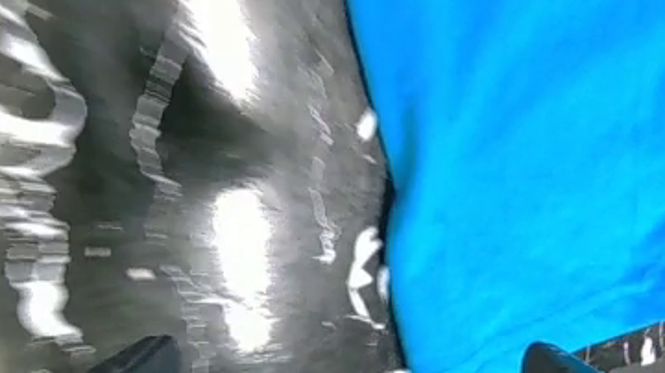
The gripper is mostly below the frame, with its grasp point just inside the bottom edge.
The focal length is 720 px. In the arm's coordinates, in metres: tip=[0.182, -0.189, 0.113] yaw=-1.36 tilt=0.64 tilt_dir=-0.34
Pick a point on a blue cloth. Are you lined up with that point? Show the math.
Blue cloth: pixel (597, 8)
Going straight down, the gripper lands at: (244, 233)
Offset right in the image ≈ 0.125 m
Offset up in the image ≈ 0.072 m
Image right, in the arm's axes = (cos(yaw), sin(yaw)) = (cos(-1.36), sin(-1.36)) = (0.209, -0.978)
Image up, in the arm's axes = (-sin(yaw), cos(yaw)) = (0.978, 0.209)
Move = offset right · image right + offset up · image up = 0.125 · (0.209, -0.978) + 0.072 · (0.978, 0.209) = (0.097, -0.107) m
Goal = tip + move = (0.182, -0.189) + (0.097, -0.107) = (0.279, -0.296) m
Distance to move = √(0.097² + (-0.107)²) = 0.144 m
Lined up (within 0.02 m)? 0.144 ≥ 0.02, so no
